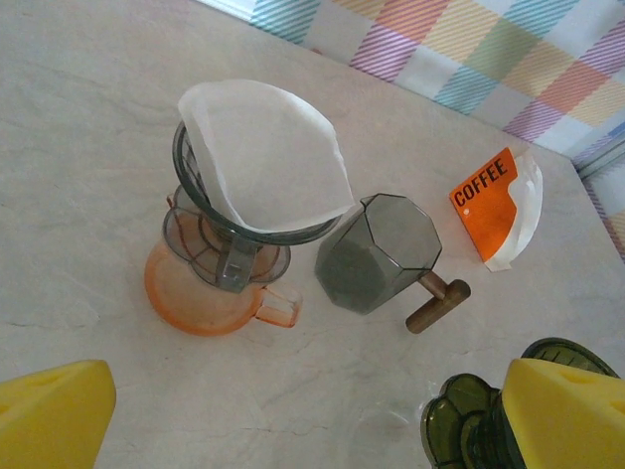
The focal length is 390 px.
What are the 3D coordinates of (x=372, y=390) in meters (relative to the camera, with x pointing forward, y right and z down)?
(0.365, 0.056, 0.145)

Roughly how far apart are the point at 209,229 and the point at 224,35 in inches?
15.69

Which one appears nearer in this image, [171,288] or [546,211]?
[171,288]

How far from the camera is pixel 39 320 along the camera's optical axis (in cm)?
27.6

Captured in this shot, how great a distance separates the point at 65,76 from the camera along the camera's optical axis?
39.3 cm

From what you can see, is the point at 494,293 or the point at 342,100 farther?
the point at 342,100

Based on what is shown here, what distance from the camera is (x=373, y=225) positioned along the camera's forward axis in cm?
34.1

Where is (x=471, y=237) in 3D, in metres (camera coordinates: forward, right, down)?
(0.552, 0.224, 0.005)

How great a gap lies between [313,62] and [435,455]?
557mm

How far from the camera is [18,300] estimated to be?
277 millimetres

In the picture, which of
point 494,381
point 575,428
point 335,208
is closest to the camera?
point 575,428

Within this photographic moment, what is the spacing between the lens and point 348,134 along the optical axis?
552 mm

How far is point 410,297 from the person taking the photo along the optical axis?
1.463 feet

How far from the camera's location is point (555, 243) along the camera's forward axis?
0.648m

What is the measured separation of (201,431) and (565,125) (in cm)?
85.6

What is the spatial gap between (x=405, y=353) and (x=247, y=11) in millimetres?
524

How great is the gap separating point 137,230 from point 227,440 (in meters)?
0.191

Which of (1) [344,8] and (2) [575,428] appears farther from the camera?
(1) [344,8]

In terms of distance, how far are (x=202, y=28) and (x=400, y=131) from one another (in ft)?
1.075

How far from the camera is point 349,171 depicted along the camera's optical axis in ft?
1.679

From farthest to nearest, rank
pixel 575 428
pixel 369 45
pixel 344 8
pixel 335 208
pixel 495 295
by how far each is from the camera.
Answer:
pixel 369 45
pixel 344 8
pixel 495 295
pixel 335 208
pixel 575 428

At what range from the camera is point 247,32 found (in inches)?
22.57

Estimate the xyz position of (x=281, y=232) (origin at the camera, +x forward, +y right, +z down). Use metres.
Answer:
(0.206, -0.016, -0.001)
